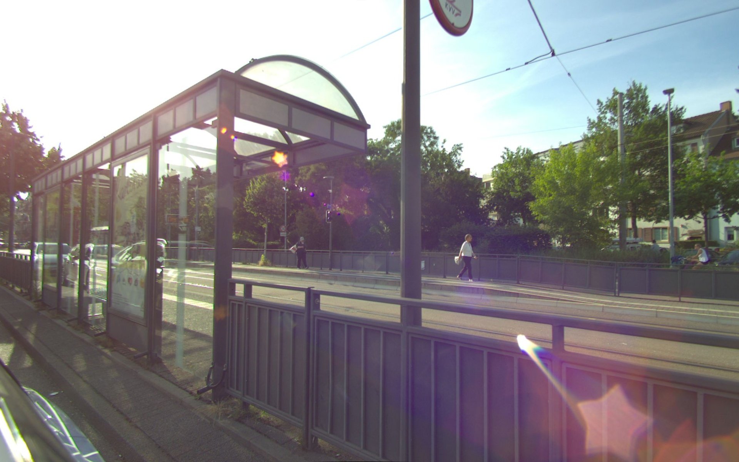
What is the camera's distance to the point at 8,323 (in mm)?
6273

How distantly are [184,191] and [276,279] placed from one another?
1421cm

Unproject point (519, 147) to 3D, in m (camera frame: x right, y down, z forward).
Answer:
(13.23, -6.79, 32.75)

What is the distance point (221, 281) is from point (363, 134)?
46.3 ft

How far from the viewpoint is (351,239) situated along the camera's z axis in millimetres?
34202

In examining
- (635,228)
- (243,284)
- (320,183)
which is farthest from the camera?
(635,228)

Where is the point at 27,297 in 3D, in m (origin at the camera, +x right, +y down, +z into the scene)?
(-7.50, 1.46, 8.56)

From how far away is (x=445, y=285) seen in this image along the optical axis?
11.8m

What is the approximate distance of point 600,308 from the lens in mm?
8989

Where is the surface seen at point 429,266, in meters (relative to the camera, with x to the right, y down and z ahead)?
(2.65, 1.44, 15.43)

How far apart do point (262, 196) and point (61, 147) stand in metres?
9.20

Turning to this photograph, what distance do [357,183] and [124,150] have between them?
2491 centimetres

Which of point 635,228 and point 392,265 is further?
point 635,228

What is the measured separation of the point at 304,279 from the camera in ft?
52.7

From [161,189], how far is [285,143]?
69.2 inches

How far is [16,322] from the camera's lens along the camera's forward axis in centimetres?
630

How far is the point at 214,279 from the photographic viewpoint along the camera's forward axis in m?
17.6

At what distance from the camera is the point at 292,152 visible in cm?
531

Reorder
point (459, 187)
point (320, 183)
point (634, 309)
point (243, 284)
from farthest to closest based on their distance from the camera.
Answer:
point (459, 187), point (320, 183), point (243, 284), point (634, 309)

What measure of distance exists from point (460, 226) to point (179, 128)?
26.1 metres

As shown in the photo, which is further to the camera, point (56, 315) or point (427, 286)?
point (427, 286)

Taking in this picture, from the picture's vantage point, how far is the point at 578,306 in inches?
365

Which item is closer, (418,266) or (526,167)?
(418,266)
